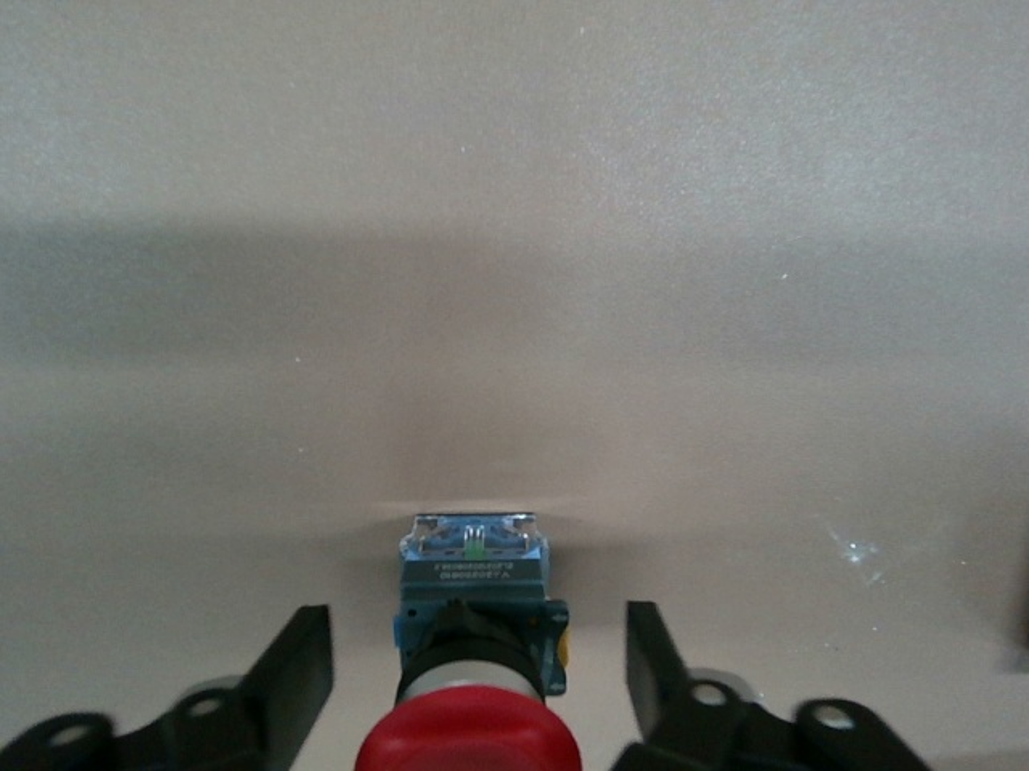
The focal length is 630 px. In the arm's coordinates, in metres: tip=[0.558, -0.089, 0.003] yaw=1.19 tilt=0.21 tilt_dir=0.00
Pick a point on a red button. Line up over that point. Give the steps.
Red button: at (471, 742)
Where the gripper would land: (479, 598)
Error right in the image ≈ -0.001 m
Error up in the image ≈ 0.027 m, after correcting for the viewing angle (in raw pixels, the point is below the landing spot)
Image right, in the arm's axes = (cos(yaw), sin(yaw)) = (cos(1.19), sin(1.19)) = (0.372, 0.928)
Image up, in the arm's axes = (-sin(yaw), cos(yaw)) = (-0.928, 0.372)
Move = error right × image right + error up × image up = -0.001 × (0.372, 0.928) + 0.027 × (-0.928, 0.372) = (-0.025, 0.009) m
Goal = tip + move = (0.558, -0.089) + (-0.025, 0.009) = (0.533, -0.080) m
Distance to move = √((-0.025)² + 0.009²) = 0.027 m
Lined up already (within 0.02 m)? 0.027 ≥ 0.02, so no
